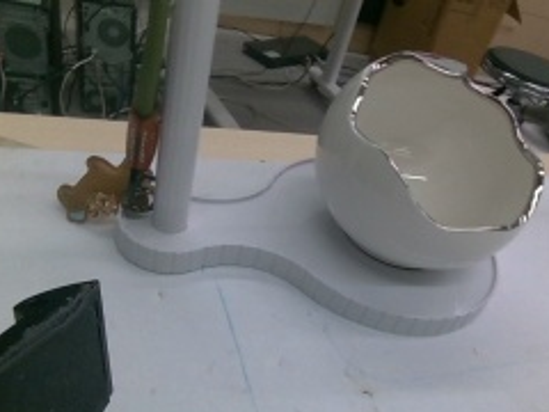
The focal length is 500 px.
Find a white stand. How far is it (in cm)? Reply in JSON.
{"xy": [273, 234], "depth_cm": 30.7}
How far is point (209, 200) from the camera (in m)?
0.316
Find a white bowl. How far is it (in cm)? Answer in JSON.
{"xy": [428, 165], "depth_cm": 34.4}
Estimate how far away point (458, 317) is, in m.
0.300
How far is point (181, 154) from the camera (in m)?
0.253
